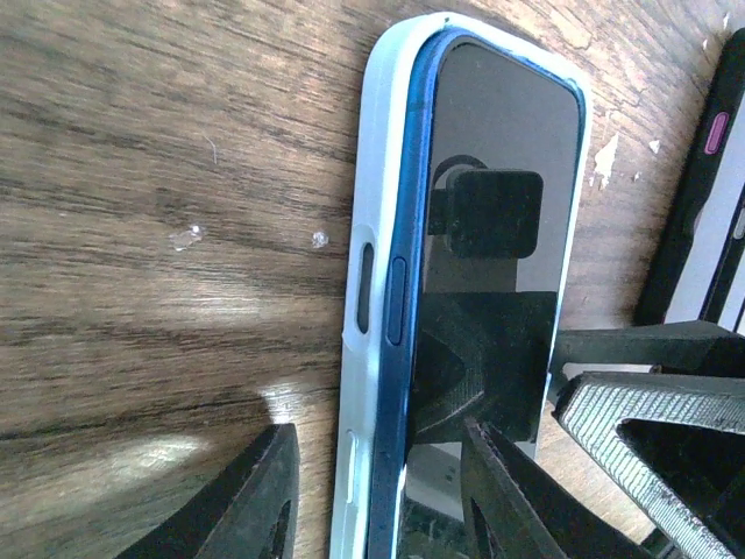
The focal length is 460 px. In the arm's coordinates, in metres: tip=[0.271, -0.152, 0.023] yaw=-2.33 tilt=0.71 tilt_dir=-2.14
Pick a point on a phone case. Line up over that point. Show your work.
Phone case: at (394, 52)
Where the gripper would land: (380, 449)
Offset right in the image ≈ 0.007 m
Offset up in the image ≈ 0.077 m
Image right, in the arm's axes = (cos(yaw), sin(yaw)) = (cos(-2.33), sin(-2.33)) = (-0.688, -0.725)
Image up, in the arm's axes = (-sin(yaw), cos(yaw)) = (0.725, -0.688)
Move = offset right × image right + offset up × image up = 0.007 × (-0.688, -0.725) + 0.077 × (0.725, -0.688) = (0.051, -0.058) m
Target = tip + move = (0.271, -0.152) + (0.051, -0.058) = (0.322, -0.210) m
Length of the move = √(0.051² + (-0.058)²) = 0.077 m
Lined up before moving (within 0.02 m)? 0.077 ≥ 0.02, so no
